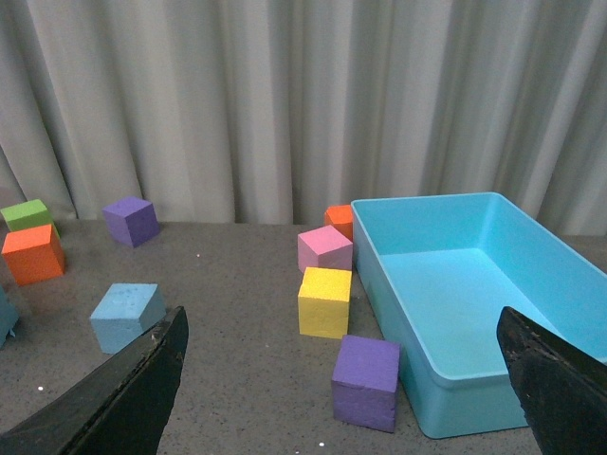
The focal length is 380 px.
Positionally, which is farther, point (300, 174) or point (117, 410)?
point (300, 174)

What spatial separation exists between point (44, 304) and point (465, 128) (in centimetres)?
72.4

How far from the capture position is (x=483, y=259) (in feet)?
2.000

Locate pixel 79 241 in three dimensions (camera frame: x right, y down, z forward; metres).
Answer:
(-0.397, 0.016, 0.663)

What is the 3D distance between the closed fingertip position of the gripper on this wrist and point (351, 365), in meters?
0.273

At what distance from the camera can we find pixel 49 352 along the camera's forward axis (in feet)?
1.466

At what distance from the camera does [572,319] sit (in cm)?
44.8

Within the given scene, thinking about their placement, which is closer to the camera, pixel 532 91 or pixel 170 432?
pixel 170 432

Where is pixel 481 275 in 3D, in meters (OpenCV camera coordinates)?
(0.269, 0.066, 0.571)

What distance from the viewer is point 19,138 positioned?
0.634 m

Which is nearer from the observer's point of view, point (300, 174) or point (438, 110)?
point (438, 110)

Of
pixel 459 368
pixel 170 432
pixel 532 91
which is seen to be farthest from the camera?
pixel 532 91

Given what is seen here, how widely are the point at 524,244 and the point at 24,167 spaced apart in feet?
2.710

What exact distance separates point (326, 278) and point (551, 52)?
515mm

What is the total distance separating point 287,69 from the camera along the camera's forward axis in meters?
0.608

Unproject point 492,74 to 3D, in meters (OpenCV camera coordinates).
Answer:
(0.302, -0.253, 0.600)

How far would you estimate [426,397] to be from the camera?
331mm

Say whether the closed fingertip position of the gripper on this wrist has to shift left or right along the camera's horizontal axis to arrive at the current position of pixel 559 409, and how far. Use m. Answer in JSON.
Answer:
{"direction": "right", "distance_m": 0.046}

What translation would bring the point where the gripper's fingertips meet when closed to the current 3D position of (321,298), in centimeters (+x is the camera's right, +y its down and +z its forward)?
(1.3, 5.2, 32.8)

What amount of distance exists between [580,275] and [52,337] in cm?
64.0

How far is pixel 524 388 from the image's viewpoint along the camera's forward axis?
3.49 inches

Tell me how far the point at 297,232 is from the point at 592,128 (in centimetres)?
53.6

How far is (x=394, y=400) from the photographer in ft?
1.083

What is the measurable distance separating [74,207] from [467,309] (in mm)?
725

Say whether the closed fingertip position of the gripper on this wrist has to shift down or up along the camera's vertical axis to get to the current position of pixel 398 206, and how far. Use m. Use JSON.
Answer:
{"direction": "up", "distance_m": 0.063}

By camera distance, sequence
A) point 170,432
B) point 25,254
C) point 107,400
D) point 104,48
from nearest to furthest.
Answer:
point 107,400 < point 170,432 < point 25,254 < point 104,48

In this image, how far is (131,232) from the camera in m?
0.632
